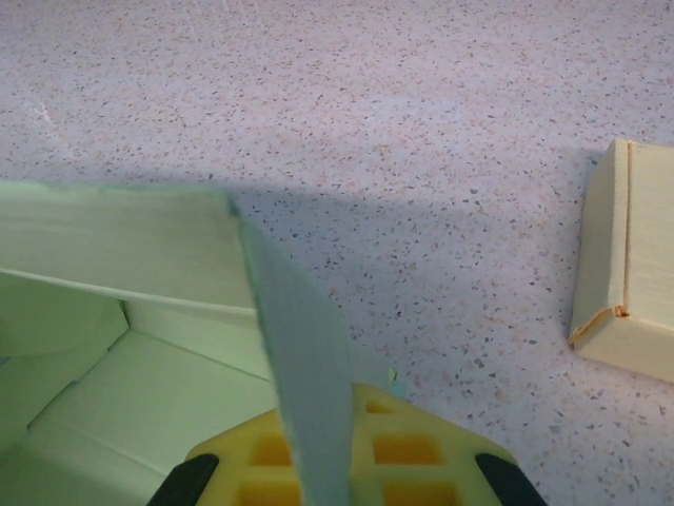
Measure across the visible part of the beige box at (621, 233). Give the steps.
Real size ≈ 11.0 cm
Edge pixels: (621, 139), (621, 366)
Size in the image = 366 − 139 = 227 px
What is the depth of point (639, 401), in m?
0.178
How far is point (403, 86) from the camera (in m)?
0.307
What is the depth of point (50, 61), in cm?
37.6
